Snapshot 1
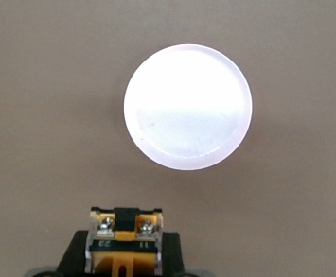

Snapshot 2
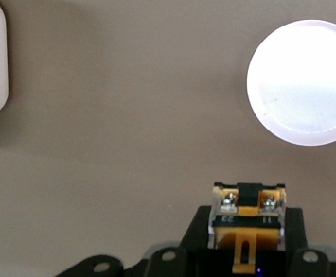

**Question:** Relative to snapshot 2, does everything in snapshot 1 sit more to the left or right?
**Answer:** left

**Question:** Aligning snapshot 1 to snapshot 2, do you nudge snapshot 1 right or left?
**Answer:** right

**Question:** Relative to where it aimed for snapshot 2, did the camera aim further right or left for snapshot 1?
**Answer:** right

